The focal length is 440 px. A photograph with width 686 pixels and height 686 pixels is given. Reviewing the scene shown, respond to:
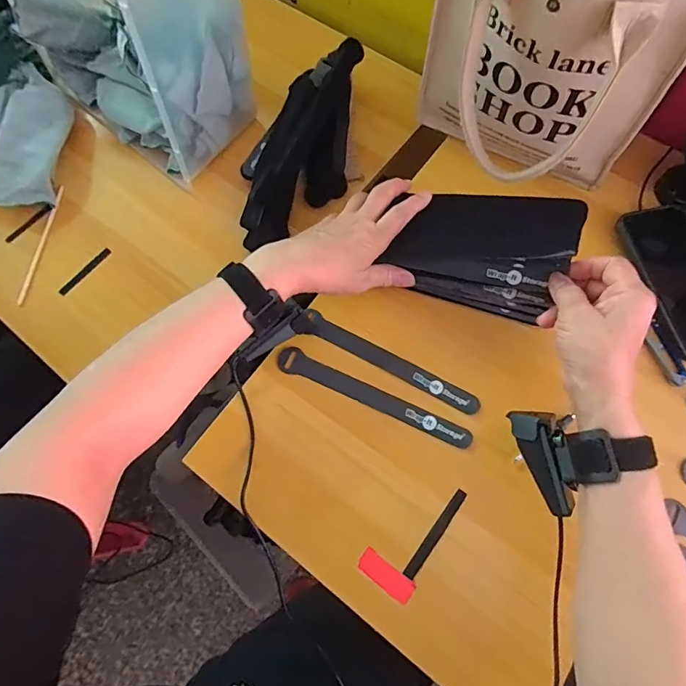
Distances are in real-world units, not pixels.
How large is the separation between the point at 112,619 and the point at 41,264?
727mm

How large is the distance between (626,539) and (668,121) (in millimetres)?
477

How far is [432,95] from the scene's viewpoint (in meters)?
0.469

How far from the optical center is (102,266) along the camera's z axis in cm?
55.6

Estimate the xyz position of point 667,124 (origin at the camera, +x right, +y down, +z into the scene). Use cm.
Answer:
(38.4, -25.9, 48.0)

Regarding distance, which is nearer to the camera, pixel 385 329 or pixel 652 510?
pixel 652 510

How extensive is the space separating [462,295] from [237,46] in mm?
382

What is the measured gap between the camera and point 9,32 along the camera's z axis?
58.5 cm

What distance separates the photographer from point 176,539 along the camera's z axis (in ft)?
3.096

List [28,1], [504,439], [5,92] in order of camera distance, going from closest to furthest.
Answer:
[504,439], [28,1], [5,92]

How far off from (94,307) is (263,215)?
236 millimetres

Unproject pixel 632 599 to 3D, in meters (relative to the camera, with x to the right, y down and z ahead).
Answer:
(0.183, 0.161, 0.276)

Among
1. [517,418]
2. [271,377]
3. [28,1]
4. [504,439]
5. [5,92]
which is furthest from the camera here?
[5,92]

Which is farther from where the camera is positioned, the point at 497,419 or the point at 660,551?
the point at 497,419

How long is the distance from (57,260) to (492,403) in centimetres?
54.3

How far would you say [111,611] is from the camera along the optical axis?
91.9cm

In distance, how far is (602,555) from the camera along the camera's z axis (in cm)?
29.3

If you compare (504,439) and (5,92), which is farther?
(5,92)

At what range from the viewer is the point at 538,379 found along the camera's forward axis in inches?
15.63

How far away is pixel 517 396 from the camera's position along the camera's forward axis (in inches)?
15.90

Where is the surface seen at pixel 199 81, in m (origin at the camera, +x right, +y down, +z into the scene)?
(-0.159, -0.291, 0.479)

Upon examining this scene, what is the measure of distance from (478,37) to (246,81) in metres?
0.306

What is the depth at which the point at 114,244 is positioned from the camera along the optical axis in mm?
558
